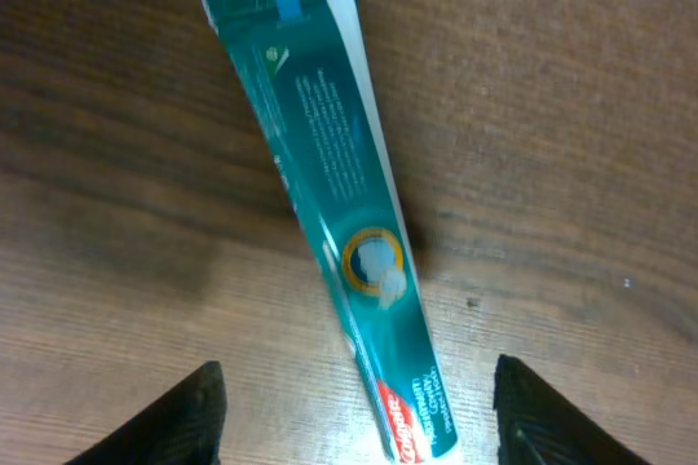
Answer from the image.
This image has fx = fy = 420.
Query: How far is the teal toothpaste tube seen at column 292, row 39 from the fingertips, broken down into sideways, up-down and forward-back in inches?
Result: Left: 0.4 in, up: 2.8 in and forward: 1.0 in.
